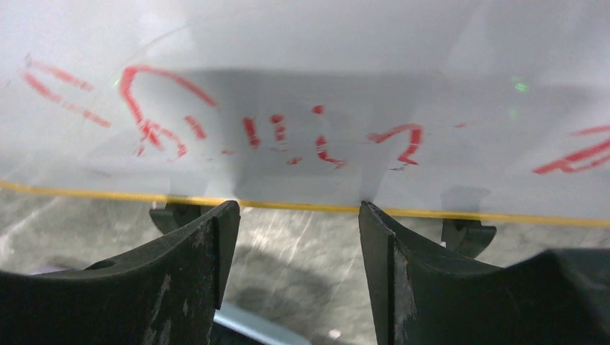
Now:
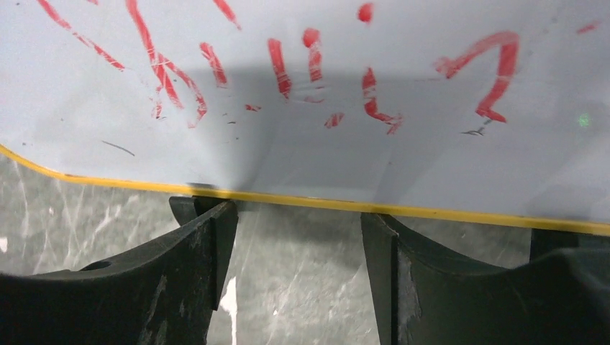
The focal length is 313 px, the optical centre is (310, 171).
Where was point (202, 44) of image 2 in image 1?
moved
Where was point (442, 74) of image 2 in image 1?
moved
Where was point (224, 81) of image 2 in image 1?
moved
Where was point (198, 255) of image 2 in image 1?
on the gripper
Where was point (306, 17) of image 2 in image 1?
moved
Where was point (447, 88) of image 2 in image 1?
moved
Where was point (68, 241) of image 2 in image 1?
out of view
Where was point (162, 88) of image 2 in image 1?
moved
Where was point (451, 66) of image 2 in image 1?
moved
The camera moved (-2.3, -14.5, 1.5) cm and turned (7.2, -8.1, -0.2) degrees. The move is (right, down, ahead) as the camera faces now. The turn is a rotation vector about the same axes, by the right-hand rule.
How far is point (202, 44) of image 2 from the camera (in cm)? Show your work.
In image 1: it moved, so can't triangulate
Depth: about 8.0 cm
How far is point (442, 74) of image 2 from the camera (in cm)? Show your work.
In image 1: it moved, so can't triangulate
Depth: about 7.4 cm
